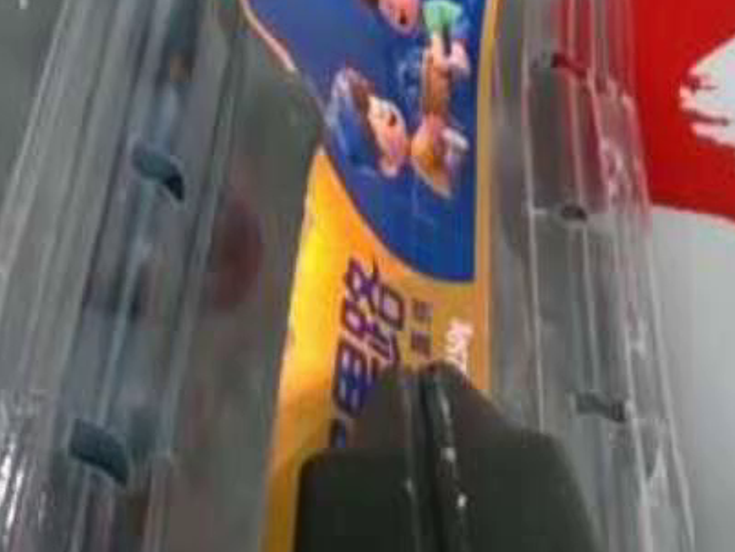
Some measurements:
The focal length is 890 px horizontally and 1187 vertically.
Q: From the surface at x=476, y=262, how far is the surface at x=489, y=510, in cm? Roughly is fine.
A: 6 cm
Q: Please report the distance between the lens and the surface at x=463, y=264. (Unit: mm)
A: 164 mm
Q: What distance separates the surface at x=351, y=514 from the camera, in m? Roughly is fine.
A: 0.12 m
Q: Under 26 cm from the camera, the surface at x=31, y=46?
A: Yes
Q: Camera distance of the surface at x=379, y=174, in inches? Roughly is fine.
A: 6 in
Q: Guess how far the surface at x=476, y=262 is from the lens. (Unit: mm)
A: 166 mm
